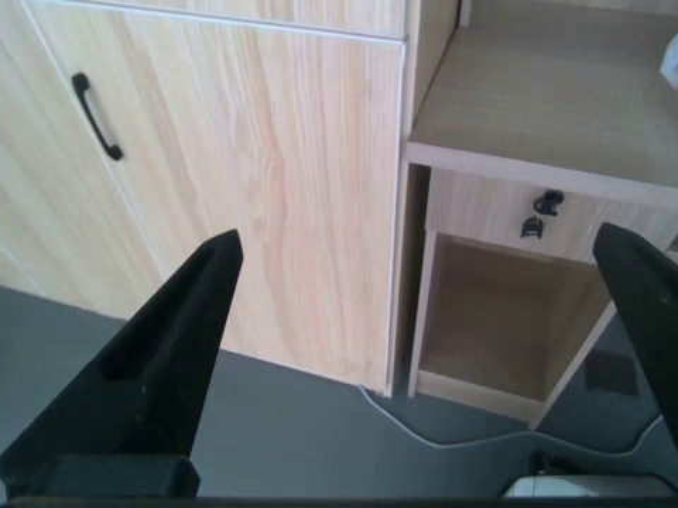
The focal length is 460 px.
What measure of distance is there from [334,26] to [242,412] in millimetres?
881

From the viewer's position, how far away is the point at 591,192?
1.592ft

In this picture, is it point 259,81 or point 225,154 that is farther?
point 225,154

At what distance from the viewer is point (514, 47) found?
25.99 inches

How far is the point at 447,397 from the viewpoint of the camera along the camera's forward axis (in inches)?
40.42

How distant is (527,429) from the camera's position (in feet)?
3.230

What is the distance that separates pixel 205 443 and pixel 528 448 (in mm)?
708

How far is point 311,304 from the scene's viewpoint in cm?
83.5

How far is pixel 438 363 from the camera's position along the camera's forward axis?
3.187 ft

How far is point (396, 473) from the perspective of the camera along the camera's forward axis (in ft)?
3.154

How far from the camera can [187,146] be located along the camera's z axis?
0.648 metres

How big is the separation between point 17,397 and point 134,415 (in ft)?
4.388

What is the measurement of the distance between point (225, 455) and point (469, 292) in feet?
2.157

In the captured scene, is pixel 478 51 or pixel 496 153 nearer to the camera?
pixel 496 153

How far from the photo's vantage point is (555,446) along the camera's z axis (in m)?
0.956

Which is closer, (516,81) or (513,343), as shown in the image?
(516,81)

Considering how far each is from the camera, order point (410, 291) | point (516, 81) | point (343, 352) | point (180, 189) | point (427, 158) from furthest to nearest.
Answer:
point (343, 352), point (410, 291), point (180, 189), point (516, 81), point (427, 158)

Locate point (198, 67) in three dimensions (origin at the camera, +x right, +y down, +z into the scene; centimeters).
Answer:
(-16.1, -21.5, 54.7)

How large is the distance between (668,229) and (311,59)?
443mm

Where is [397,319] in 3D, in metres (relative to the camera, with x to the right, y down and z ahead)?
(0.103, 0.117, 0.804)

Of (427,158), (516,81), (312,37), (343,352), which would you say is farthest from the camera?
(343,352)

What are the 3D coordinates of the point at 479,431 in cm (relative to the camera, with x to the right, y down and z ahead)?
(31.2, 39.5, 99.6)

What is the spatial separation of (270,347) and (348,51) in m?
0.697
